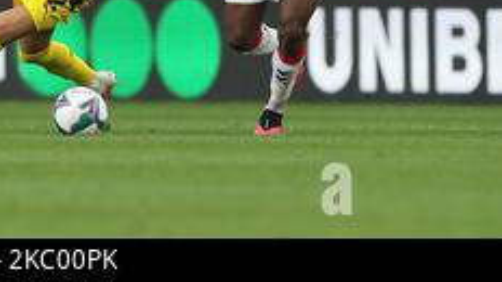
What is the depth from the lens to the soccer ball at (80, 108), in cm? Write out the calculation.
Edges: (52, 114), (109, 114)
Actual span across the view: about 27.5 cm
Apparent span = 109 - 52 = 57 px
Focal length: about 2790 px
Depth = focal length * actual span / apparent span = 2790 * 27.5 / 57 = 1346.1 cm
